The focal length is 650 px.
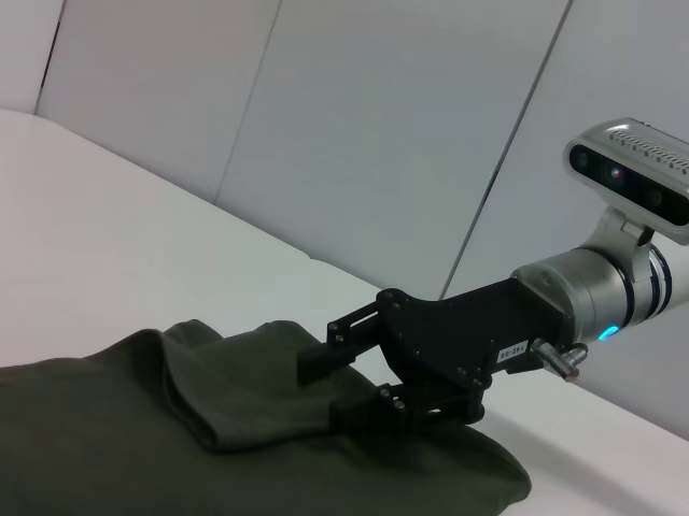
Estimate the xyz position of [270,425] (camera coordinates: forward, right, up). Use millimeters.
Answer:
(401, -40, -99)

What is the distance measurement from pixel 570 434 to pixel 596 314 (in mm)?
237

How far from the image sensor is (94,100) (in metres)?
1.087

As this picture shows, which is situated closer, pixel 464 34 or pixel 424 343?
pixel 424 343

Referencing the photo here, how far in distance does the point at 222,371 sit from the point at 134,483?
0.124 metres

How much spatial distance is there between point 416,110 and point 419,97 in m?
0.017

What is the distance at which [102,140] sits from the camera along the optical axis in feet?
3.568

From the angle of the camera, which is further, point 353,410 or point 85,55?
point 85,55

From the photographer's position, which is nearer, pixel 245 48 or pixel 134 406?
pixel 134 406

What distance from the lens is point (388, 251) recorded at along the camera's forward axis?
0.884 meters

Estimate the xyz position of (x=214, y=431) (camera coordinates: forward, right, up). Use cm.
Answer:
(37.3, -6.9, -9.6)

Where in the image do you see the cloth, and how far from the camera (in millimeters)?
(129, 429), 362 millimeters

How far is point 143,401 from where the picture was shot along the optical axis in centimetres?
39.0

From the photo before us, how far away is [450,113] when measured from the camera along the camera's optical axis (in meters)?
0.842

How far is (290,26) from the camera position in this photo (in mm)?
932

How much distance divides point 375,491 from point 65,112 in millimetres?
957

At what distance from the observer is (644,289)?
42.7 centimetres

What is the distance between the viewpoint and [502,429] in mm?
555
